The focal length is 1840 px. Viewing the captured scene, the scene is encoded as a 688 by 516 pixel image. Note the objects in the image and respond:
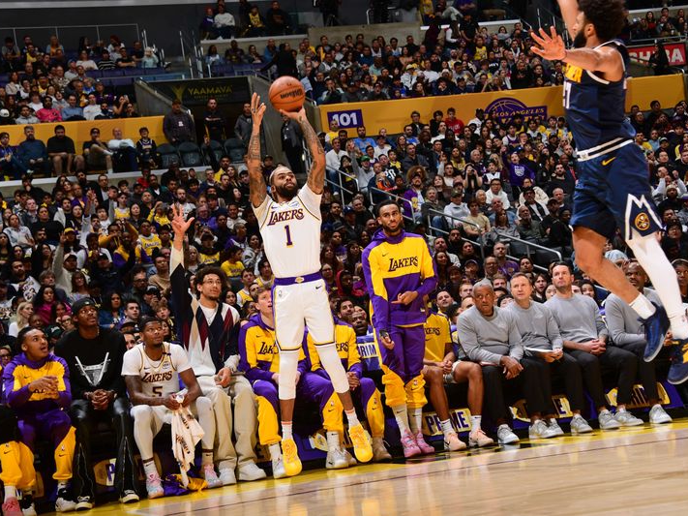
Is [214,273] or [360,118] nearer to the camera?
[214,273]

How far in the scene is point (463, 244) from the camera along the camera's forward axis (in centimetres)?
2927

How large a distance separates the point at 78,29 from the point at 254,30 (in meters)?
4.90

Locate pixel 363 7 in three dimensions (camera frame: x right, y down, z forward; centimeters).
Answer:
(59, -770, 5663)

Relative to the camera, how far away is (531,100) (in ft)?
143

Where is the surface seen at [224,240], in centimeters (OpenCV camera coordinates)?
(-189, -27, 2905)

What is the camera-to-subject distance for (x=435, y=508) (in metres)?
9.56

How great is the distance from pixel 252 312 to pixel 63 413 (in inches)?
214

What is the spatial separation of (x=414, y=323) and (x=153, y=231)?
12257 millimetres

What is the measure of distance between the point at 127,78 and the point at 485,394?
87.1 ft

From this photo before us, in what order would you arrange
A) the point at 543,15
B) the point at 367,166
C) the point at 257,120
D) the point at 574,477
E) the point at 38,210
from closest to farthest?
1. the point at 574,477
2. the point at 257,120
3. the point at 38,210
4. the point at 367,166
5. the point at 543,15

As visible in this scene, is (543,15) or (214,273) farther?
(543,15)

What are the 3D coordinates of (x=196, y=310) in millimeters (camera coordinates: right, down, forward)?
(-1423, 506, 17816)

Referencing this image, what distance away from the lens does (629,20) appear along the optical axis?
171 feet

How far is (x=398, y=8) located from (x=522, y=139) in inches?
551

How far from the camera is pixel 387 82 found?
43.5 metres

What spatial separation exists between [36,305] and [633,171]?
45.4 ft

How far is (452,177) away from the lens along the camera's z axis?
34.9 meters

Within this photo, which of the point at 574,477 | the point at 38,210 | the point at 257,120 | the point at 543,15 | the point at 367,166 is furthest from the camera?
the point at 543,15

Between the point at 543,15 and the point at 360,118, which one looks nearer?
the point at 360,118

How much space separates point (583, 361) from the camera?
18664mm

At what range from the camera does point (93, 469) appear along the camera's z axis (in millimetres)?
16293

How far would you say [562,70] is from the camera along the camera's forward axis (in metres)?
45.3
